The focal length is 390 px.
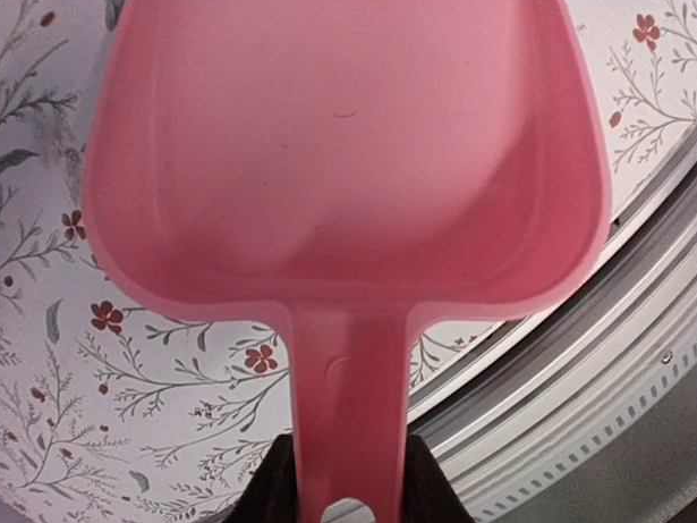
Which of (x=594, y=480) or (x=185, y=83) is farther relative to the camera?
(x=594, y=480)

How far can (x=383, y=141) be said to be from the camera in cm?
11.1

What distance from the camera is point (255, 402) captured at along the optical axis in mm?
181

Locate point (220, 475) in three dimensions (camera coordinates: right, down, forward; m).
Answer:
(-0.079, 0.133, 0.206)

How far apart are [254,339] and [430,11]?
5.81 inches

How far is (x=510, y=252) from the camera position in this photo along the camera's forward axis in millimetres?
109

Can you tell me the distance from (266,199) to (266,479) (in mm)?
76

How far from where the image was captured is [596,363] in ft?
0.622

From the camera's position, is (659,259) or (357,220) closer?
(357,220)

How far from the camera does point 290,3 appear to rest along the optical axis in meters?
0.107

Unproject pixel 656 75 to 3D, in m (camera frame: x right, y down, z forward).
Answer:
(0.144, -0.086, 0.126)

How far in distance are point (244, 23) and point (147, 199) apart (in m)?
0.065

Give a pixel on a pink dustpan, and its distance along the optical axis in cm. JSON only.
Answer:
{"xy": [340, 159], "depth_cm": 11.2}

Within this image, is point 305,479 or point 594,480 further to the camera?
point 594,480

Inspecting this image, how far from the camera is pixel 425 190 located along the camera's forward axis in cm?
11.3

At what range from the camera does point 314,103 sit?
0.362 feet

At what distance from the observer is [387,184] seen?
0.112m
